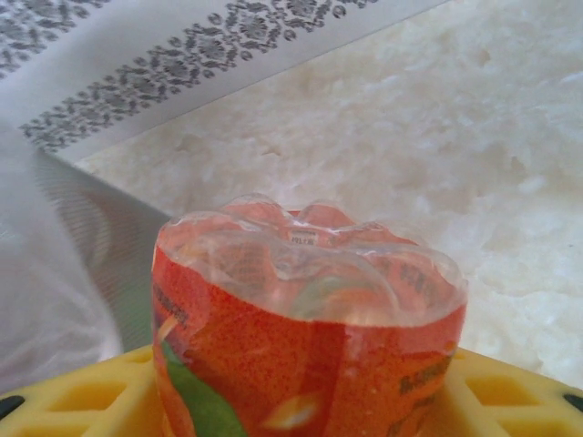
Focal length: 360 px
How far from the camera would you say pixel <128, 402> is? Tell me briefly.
Measured from the camera, pixel <128, 402> is 6.2 centimetres away.
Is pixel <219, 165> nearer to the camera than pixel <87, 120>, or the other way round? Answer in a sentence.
Of pixel <87, 120> and pixel <219, 165>, the shallower in depth is pixel <219, 165>.
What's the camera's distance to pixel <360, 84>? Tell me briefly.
The range from the camera to pixel <360, 84> is 37.9 centimetres.
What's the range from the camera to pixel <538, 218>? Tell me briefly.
The image puts pixel <538, 218> at a depth of 25.8 centimetres.
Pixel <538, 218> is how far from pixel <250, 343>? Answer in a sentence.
The segment joining pixel <250, 343> and pixel <538, 218> has a length of 27.1 centimetres.
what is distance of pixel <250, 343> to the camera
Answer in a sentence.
In this image, the depth of pixel <250, 343> is roughly 6.4 centimetres.
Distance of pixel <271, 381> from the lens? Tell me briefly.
From the lens, pixel <271, 381> is about 6.1 centimetres away.
